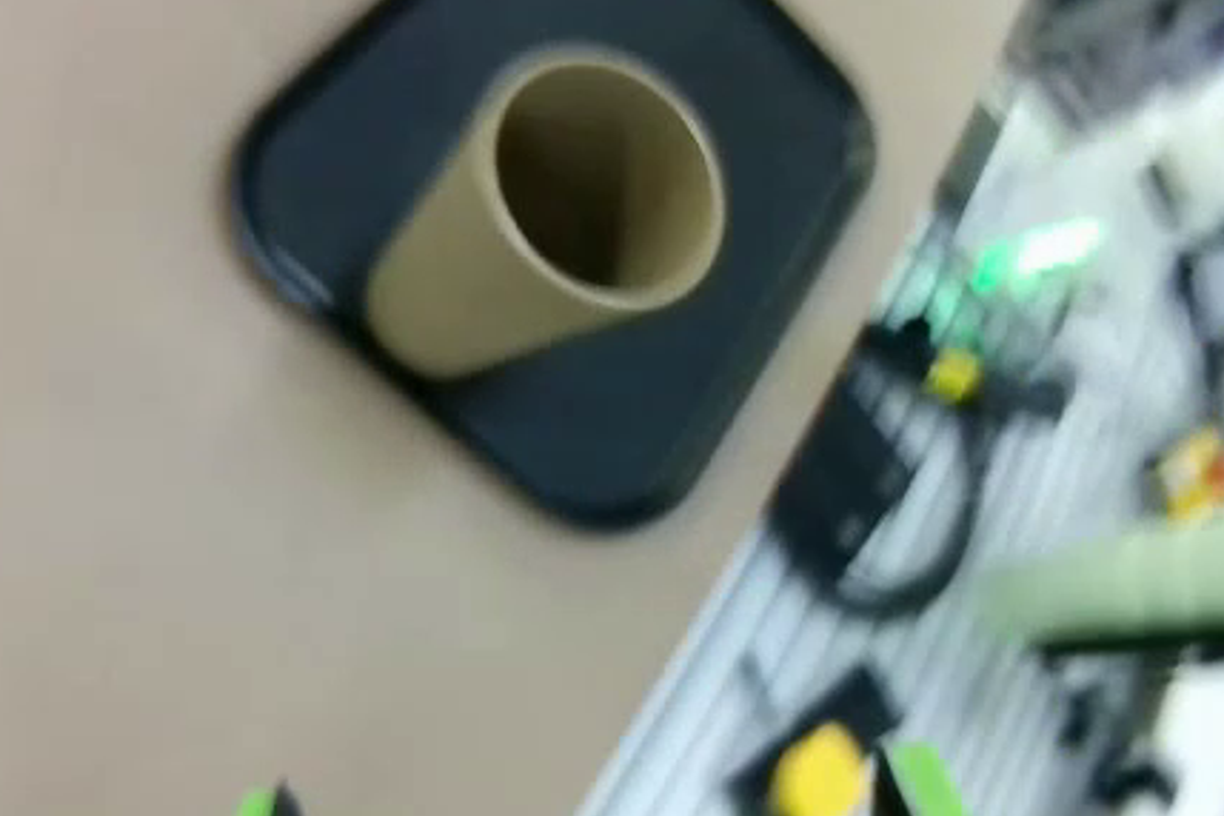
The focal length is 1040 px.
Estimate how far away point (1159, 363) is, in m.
0.950
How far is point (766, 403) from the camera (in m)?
0.521
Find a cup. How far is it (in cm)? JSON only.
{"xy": [572, 215], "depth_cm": 40.2}
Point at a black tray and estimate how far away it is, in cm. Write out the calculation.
Position in the image: (603, 423)
Opposite edges: (372, 11), (774, 340)
Span in pixels = √((774 - 372)² + (340 - 11)²) = 519 px
True span ≈ 25.8 cm
Depth = focal length · true span / span in pixels = 1040 · 25.8 / 519 = 51.7 cm
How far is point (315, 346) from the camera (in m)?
0.433
